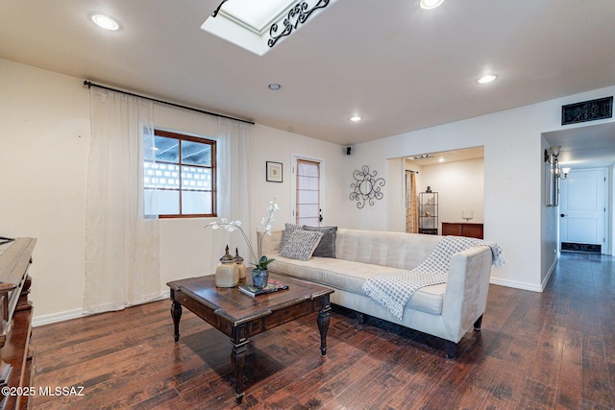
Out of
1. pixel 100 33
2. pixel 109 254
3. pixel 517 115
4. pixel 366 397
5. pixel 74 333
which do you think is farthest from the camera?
pixel 517 115

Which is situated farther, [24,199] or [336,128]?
[336,128]

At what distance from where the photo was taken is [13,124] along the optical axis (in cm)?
249

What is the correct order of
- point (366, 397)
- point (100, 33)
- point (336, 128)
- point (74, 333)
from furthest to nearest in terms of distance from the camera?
point (336, 128)
point (74, 333)
point (100, 33)
point (366, 397)

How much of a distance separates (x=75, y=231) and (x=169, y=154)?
4.26 ft

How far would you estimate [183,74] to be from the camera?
106 inches

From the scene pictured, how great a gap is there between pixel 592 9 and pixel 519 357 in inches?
95.7

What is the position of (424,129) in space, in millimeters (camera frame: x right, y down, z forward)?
(1933, -1257, 4582)

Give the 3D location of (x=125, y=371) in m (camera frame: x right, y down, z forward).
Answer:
(-1.24, 1.13, 1.88)

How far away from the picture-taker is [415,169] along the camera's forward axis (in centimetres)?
729

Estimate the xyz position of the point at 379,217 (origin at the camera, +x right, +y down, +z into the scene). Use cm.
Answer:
(139, 24, 537)

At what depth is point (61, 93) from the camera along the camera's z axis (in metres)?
2.72

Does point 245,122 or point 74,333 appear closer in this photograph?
point 74,333

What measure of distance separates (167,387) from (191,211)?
2.31 meters

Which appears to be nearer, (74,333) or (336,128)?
(74,333)

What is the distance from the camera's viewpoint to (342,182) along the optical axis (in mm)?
5797

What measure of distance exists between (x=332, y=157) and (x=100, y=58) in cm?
393

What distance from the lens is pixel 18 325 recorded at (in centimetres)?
134

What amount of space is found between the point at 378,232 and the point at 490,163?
202 centimetres

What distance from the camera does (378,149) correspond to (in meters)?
5.33

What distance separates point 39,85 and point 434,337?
4285 mm

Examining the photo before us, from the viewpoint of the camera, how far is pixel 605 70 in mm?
2645

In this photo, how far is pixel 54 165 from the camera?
2.67 metres
